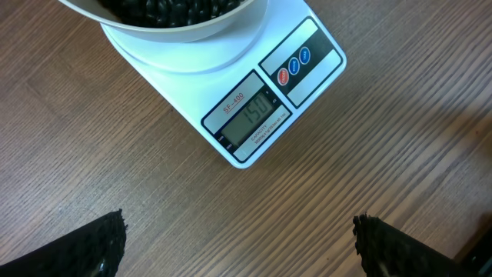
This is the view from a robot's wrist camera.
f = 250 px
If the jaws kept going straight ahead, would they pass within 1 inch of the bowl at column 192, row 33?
nope
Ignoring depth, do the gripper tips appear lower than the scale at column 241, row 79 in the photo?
Yep.
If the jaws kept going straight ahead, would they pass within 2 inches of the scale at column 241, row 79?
yep
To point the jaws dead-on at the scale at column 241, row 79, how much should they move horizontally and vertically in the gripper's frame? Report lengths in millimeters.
You'd move 4 millimeters left and 22 millimeters up.
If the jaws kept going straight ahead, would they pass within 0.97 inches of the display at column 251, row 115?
yep
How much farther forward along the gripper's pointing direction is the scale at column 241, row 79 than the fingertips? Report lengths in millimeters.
151 millimeters from the fingertips.
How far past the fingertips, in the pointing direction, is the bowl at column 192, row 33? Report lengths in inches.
The bowl at column 192, row 33: 3.4 inches.
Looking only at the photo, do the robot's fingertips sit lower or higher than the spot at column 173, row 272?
In the photo, the robot's fingertips appear higher than the spot at column 173, row 272.
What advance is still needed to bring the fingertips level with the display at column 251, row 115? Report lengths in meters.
0.142 meters more.
